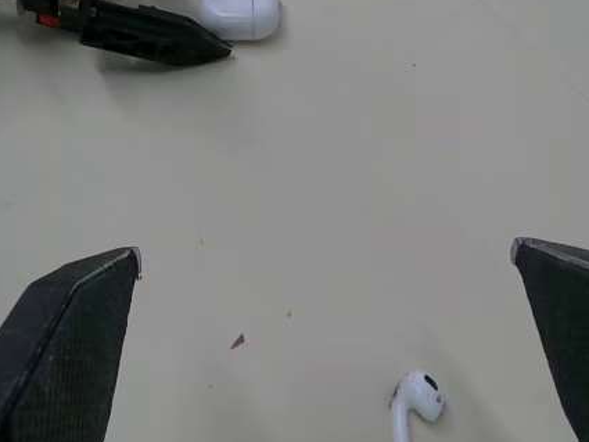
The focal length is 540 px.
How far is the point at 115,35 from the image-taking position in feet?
0.887

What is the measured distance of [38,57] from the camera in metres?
0.278

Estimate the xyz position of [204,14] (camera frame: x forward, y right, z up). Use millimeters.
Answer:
(291, -49, 113)

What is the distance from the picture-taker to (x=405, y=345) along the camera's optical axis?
203mm

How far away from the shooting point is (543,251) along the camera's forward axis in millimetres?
96

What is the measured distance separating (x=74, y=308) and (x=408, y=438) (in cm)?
14.5

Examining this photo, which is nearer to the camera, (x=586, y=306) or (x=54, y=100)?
(x=586, y=306)

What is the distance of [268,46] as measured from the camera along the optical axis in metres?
0.298

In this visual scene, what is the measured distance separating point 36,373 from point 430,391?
0.154 metres

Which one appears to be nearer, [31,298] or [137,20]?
[31,298]

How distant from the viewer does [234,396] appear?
186 millimetres

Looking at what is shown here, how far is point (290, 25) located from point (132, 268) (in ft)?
0.794

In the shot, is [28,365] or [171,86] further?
[171,86]

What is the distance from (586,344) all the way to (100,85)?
0.254 metres

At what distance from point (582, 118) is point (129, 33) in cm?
23.8

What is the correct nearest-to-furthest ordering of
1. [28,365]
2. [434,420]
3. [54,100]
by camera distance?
[28,365] → [434,420] → [54,100]

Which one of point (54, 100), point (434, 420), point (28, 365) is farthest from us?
point (54, 100)

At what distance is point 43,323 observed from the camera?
68 mm

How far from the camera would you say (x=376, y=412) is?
7.49 inches

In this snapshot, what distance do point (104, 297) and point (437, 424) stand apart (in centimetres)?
14.3

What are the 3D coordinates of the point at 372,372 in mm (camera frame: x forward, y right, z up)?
(198, 28, -55)

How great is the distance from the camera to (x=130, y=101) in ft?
0.881

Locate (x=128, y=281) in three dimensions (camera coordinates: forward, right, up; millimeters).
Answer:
(98, -30, -11)
